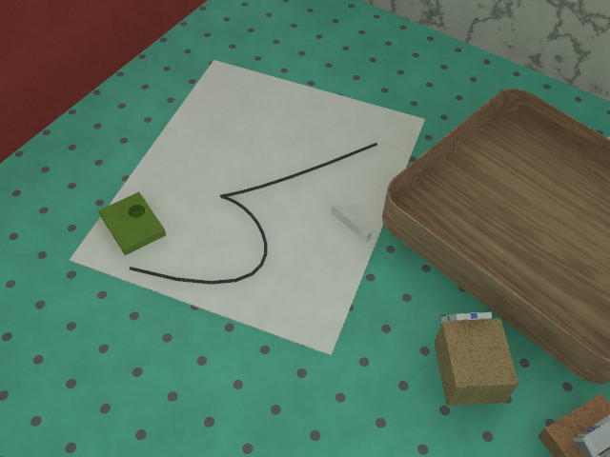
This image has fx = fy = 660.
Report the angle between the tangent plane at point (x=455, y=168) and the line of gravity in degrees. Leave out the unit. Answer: 90
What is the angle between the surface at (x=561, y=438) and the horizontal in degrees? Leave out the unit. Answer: 0
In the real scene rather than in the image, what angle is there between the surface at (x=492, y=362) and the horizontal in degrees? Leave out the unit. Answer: 0
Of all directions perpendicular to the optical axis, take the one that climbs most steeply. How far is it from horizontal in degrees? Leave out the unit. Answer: 36
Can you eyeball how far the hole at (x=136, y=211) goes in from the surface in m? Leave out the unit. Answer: 0.01
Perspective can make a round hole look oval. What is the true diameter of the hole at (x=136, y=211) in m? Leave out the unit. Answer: 0.02
